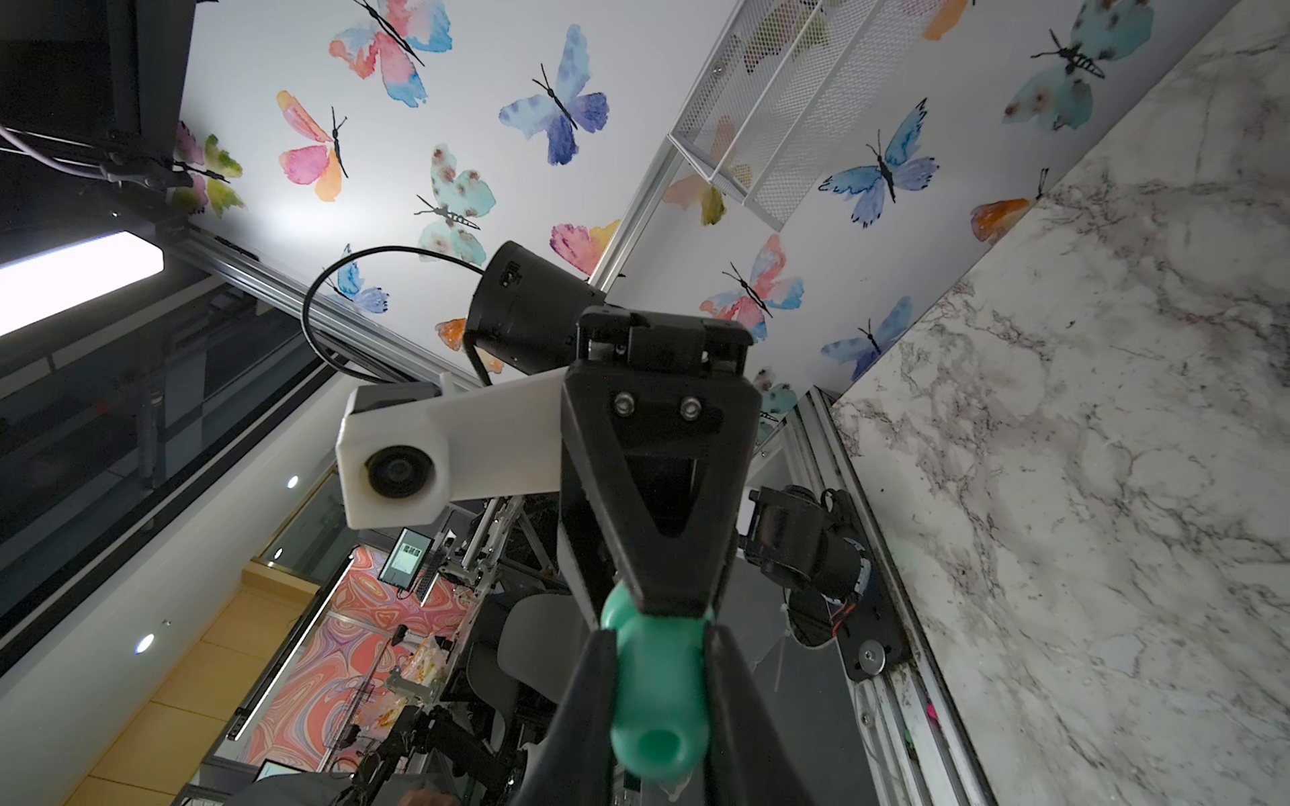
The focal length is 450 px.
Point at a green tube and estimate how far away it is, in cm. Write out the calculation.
Position in the image: (660, 706)
Edges: (617, 682), (704, 684)
Size in pixels = √((704 − 617)² + (684 − 682)²) = 87 px
Actual size ≈ 1.5 cm
Depth = focal length × actual size ÷ size in pixels = 450 × 1.5 ÷ 87 = 7.8 cm
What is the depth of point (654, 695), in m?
0.075
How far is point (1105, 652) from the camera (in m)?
0.309
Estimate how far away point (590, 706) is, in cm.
7.2
